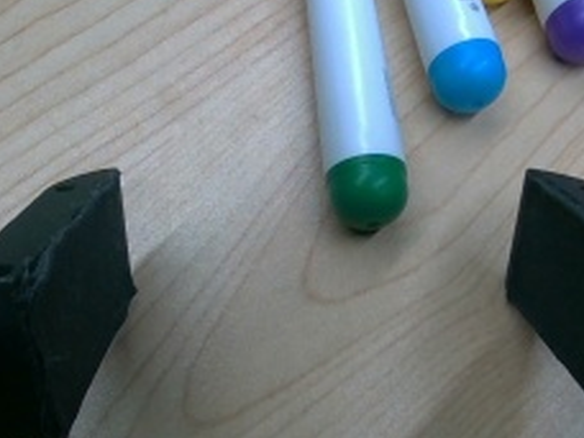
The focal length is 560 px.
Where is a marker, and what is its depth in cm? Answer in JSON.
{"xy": [367, 190], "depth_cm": 9.7}
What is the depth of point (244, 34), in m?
0.128
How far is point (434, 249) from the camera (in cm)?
10.7
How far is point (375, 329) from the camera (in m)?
0.100
